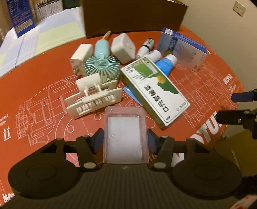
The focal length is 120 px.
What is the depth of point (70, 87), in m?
0.204
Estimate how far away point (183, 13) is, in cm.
29.2
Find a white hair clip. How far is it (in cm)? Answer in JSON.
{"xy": [93, 99], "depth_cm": 15.0}
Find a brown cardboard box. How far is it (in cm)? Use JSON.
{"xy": [134, 14], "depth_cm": 26.4}
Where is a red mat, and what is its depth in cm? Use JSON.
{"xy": [200, 89], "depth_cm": 23.5}
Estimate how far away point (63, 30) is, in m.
0.299
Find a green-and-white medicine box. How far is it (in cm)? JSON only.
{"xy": [153, 91], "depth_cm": 17.2}
